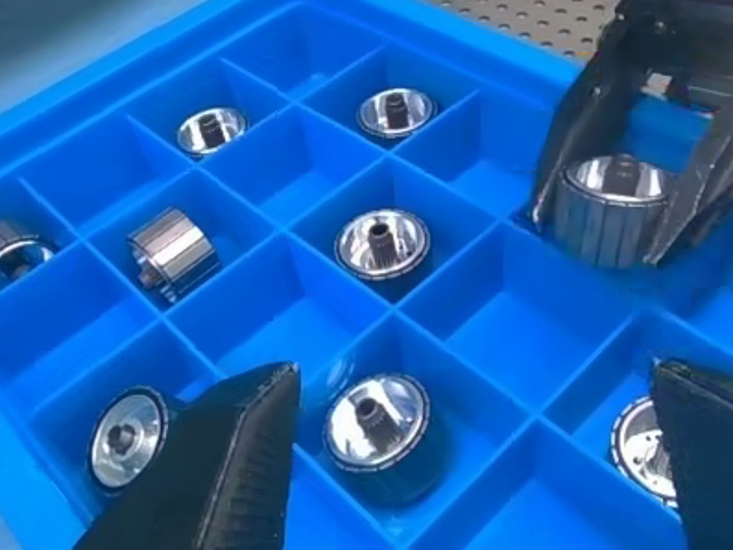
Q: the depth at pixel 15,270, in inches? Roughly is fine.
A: 11
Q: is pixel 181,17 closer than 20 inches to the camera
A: Yes
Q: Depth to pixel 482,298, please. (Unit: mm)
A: 263
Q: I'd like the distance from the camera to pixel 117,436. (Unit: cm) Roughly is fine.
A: 23
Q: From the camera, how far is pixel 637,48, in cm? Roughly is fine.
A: 24
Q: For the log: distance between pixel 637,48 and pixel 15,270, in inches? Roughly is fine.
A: 10
